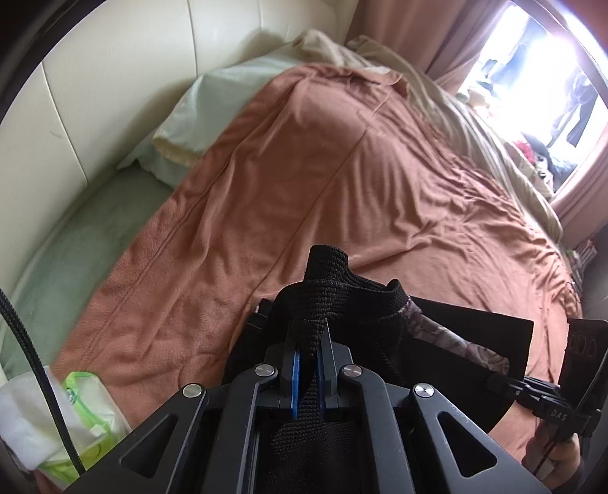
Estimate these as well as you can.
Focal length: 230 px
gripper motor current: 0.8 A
Operator: How far away from the viewer does the pale green pillow seen at (x=205, y=114) sit? Give it in mm. Just the number.
Robot: 229
Operator: The rust-brown blanket seen at (x=342, y=182) or the point at (x=413, y=247), farther from camera?
Robot: point at (x=413, y=247)
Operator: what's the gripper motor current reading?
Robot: 0.8 A
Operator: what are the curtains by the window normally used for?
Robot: they're for blocking light and giving some privacy.
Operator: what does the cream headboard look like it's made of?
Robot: it looks like padded leather or faux leather.
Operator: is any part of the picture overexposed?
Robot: yes, the window at the top right is blown out and very bright.
